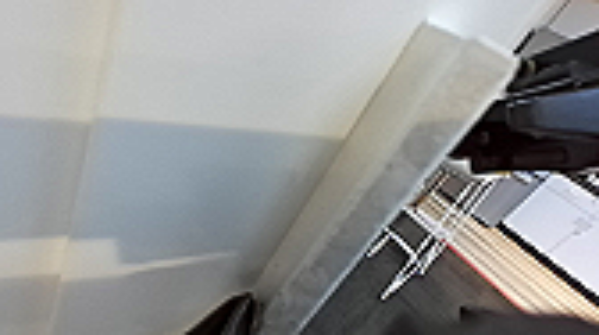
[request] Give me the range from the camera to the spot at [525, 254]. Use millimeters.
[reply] 3206 mm
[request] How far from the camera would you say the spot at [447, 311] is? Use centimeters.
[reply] 185.4 cm
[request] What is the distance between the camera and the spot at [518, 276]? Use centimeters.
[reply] 269.8 cm
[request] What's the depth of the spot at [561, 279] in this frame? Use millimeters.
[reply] 3002 mm
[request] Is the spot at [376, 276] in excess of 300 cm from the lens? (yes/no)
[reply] no
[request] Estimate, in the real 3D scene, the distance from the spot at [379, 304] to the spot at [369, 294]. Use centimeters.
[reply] 7.3 cm
